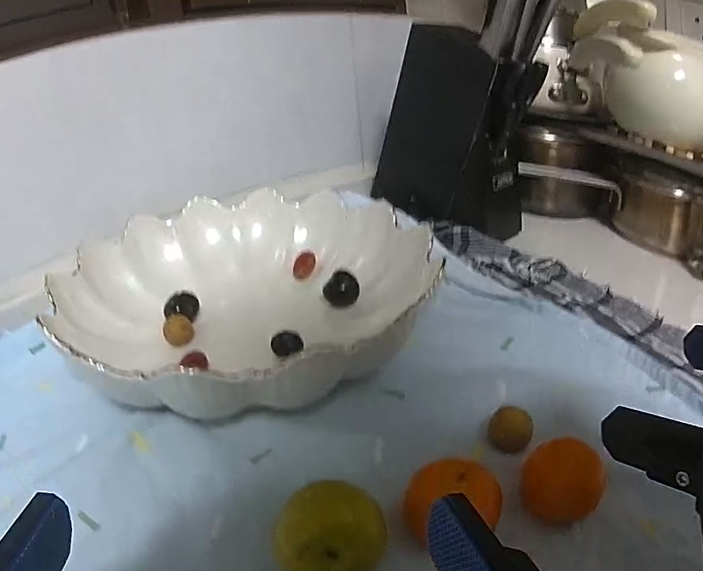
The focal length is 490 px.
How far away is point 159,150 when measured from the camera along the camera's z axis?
0.42 metres

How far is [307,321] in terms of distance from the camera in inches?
14.45

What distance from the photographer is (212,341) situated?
34.3 centimetres

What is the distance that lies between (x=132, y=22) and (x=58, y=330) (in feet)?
1.21

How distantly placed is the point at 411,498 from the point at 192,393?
0.377ft

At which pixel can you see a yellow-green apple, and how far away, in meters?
(330,536), 0.172 meters

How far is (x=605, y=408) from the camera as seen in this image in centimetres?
27.8

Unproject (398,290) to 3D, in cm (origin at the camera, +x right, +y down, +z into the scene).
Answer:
(3.4, 0.3, 35.1)

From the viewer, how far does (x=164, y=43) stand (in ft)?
1.27

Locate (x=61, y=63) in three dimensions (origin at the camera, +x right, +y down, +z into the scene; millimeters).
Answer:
(-224, -196, 327)

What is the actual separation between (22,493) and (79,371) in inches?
3.24

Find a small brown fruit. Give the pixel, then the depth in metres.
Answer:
(510, 429), 0.251 metres

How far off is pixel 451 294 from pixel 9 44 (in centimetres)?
50.6

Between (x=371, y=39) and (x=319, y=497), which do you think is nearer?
(x=319, y=497)

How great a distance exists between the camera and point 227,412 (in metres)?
0.25

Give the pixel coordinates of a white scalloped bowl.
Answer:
[126,288]

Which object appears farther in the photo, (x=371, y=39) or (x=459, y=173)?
(x=371, y=39)

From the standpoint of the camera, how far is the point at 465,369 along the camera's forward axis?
0.32 m

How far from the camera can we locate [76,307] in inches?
12.46
